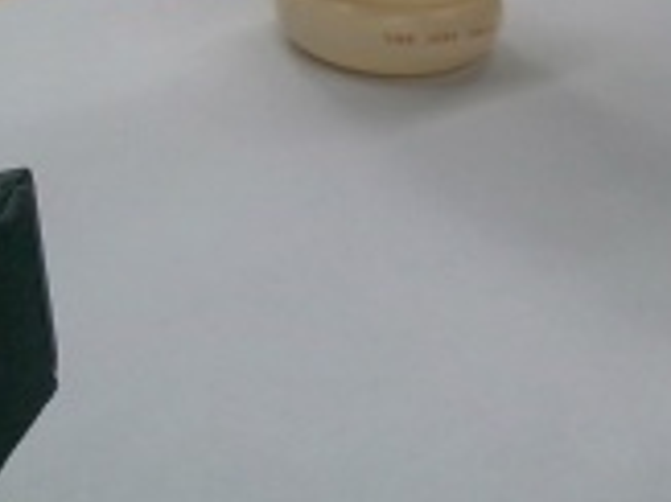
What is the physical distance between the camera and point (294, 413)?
22.8cm

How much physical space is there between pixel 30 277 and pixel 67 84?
29.4 centimetres

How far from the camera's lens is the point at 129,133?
0.34 meters

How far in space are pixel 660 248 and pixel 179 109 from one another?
0.19m

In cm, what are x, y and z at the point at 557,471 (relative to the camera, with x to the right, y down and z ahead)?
(5.4, 5.3, 21.6)

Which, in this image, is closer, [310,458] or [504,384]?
[310,458]

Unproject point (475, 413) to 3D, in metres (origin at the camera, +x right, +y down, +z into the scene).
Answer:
(0.036, 0.041, 0.230)

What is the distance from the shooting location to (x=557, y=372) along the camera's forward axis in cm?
24.2

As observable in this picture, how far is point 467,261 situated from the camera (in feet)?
0.92

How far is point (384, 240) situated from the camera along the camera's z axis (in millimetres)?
288

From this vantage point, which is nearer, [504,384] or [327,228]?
[504,384]

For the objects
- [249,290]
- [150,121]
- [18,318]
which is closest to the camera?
[18,318]

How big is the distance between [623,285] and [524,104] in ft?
0.40

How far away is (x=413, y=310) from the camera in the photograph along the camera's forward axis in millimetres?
261

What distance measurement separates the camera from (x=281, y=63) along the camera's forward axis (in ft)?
1.28

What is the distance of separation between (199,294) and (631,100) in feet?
0.71

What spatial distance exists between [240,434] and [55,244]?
0.10 m

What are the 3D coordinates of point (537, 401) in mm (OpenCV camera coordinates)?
(53, 39, 234)

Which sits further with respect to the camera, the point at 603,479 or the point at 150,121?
the point at 150,121

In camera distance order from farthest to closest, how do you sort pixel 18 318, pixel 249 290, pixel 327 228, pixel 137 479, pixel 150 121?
1. pixel 150 121
2. pixel 327 228
3. pixel 249 290
4. pixel 137 479
5. pixel 18 318

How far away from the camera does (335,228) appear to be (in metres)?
0.29

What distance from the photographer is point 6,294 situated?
8.5cm
